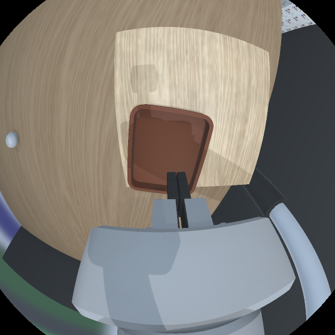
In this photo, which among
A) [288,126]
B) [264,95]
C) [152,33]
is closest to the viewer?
[152,33]

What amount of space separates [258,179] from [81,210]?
0.544m

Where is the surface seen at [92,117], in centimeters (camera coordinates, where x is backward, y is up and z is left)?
(-17.5, 8.1, 12.2)

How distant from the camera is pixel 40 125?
0.550ft

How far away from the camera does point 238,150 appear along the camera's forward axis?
20.4cm

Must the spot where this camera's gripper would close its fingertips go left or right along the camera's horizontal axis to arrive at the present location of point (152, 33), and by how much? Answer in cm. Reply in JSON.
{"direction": "left", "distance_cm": 2.9}

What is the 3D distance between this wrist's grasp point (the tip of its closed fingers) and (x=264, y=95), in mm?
214

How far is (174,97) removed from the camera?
0.539 ft

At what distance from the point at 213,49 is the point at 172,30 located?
0.066 metres

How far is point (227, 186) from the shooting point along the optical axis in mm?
245

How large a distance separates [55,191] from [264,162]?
831 mm

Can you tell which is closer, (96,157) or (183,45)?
(183,45)

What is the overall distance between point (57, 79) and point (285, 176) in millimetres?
753

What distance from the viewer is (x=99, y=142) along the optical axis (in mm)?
196

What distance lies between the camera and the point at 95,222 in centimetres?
30.4

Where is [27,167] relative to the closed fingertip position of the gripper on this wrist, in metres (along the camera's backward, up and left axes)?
(-0.100, 0.012, 0.419)

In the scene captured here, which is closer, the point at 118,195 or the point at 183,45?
the point at 183,45

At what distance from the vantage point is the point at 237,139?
0.194 metres

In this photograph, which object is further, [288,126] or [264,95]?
[288,126]

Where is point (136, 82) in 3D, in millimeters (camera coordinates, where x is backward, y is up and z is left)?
(-152, 120, 45)

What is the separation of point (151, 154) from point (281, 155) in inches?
22.49

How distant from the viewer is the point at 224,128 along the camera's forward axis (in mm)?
186

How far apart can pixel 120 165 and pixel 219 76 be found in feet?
0.722

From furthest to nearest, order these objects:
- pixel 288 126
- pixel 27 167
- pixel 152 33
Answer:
pixel 288 126, pixel 27 167, pixel 152 33

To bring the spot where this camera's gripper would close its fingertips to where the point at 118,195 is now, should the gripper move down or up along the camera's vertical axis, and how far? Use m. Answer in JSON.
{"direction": "down", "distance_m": 0.045}

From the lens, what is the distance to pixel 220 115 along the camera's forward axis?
17.6 cm

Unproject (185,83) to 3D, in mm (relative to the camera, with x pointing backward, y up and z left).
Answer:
(-154, 119, -25)
